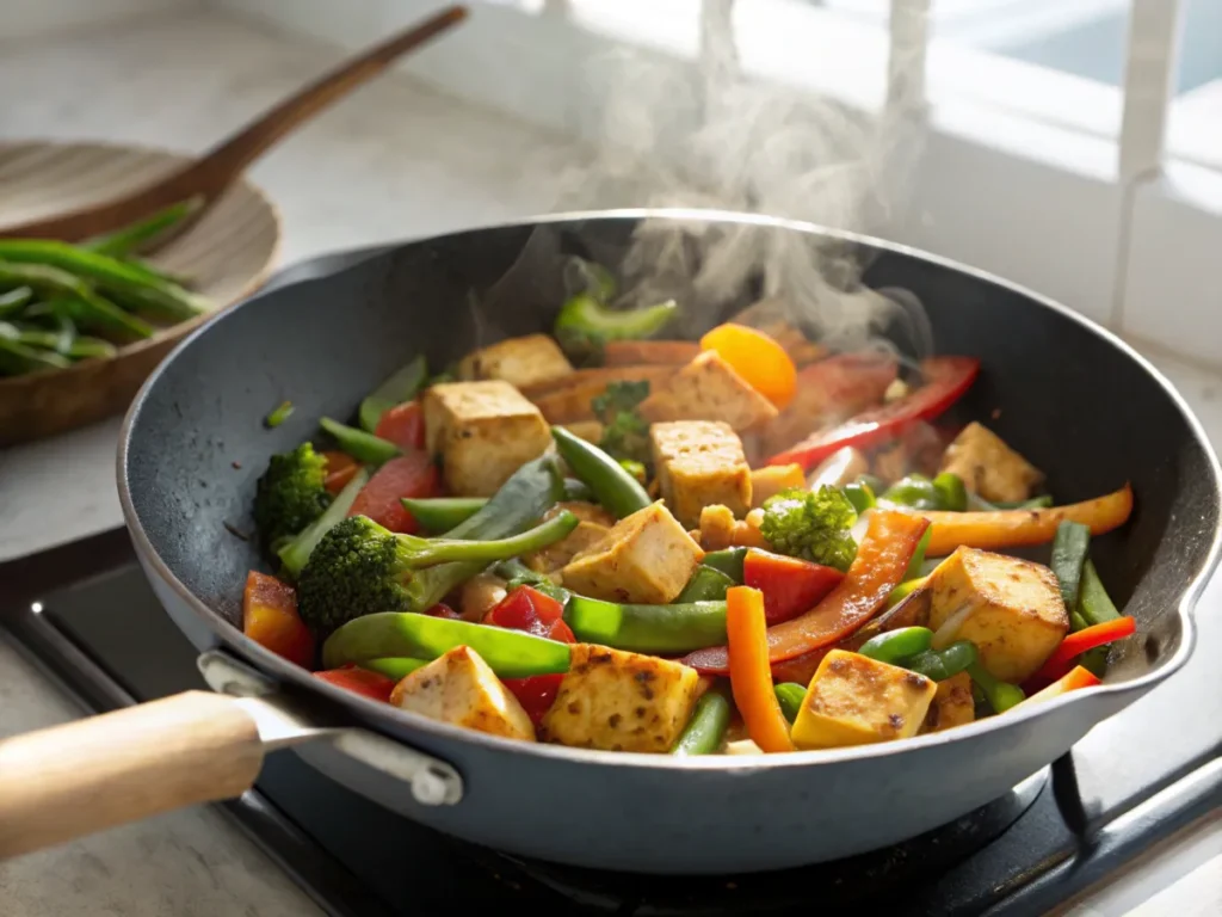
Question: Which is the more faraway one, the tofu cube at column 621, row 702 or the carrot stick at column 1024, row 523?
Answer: The carrot stick.

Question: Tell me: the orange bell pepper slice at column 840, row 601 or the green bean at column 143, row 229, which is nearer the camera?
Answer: The orange bell pepper slice.

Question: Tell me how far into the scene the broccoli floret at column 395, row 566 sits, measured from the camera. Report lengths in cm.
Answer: About 55.8 centimeters.

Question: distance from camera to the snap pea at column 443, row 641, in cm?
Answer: About 52.2 centimeters.

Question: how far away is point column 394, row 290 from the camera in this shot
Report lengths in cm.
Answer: About 67.5 centimeters.

